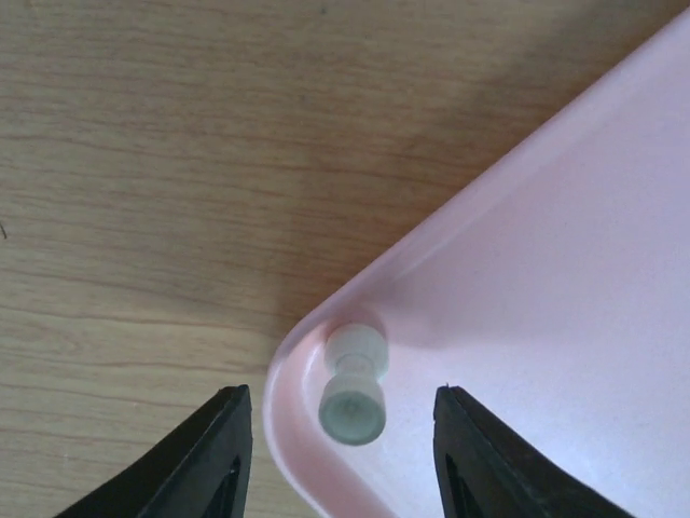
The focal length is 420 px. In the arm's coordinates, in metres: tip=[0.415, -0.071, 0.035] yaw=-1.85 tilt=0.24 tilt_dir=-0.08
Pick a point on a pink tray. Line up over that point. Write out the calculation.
Pink tray: pixel (537, 296)
Going straight down, the gripper lands at: (344, 413)
Gap right in the image ≈ 0.049 m
Gap up in the image ≈ 0.022 m
Image right, in the arm's axes = (cos(yaw), sin(yaw)) = (cos(-1.85), sin(-1.85)) = (-0.276, -0.961)
Image up, in the arm's axes = (-sin(yaw), cos(yaw)) = (0.961, -0.276)
Move = gap right × image right + gap up × image up = 0.049 × (-0.276, -0.961) + 0.022 × (0.961, -0.276) = (0.008, -0.053) m
New position = tip + move = (0.415, -0.071) + (0.008, -0.053) = (0.423, -0.124) m
Distance to move = √(0.008² + (-0.053)²) = 0.054 m
Lined up already (within 0.02 m)? 0.054 ≥ 0.02, so no
